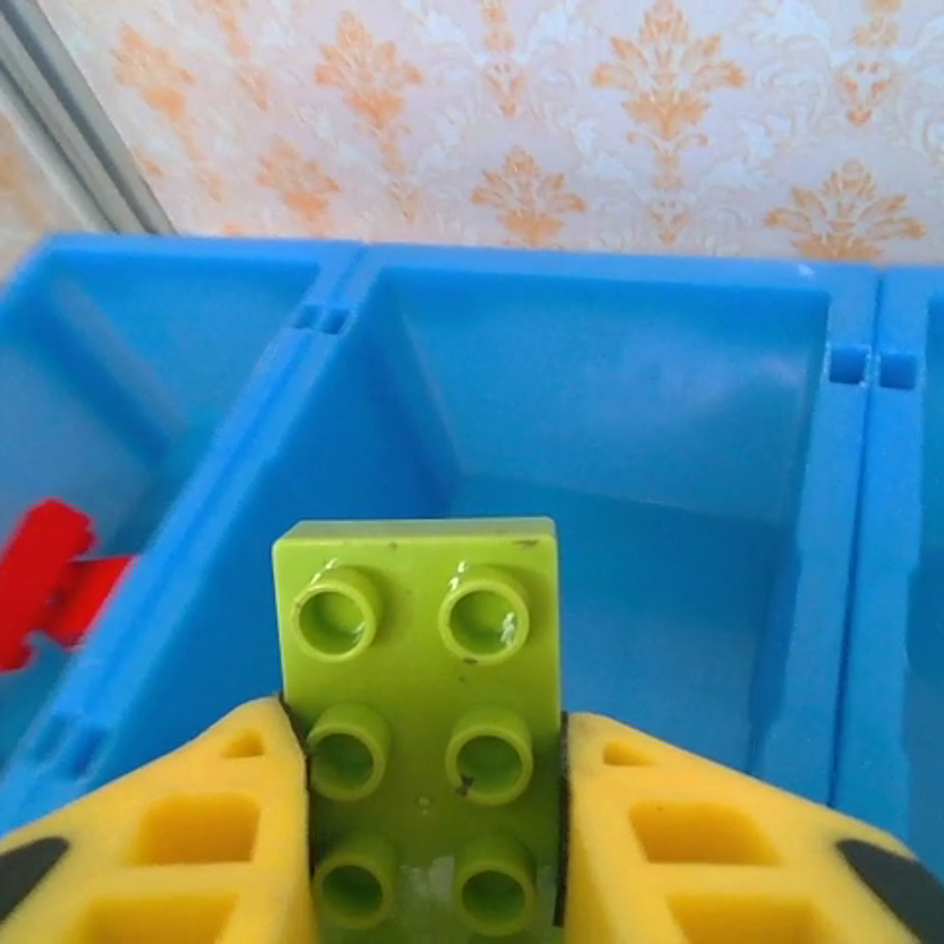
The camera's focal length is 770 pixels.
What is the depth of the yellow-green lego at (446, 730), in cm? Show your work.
Physical span ≈ 2.9 cm
Edge pixels: (299, 736), (562, 727)
Span in the image = √((562 - 299)² + (736 - 727)²) = 263 px
Distance from the camera = focal length × physical span / span in the image = 770 × 2.9 / 263 = 8.5 cm
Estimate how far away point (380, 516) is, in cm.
27.0
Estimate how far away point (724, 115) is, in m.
0.303
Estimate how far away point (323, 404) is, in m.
0.228
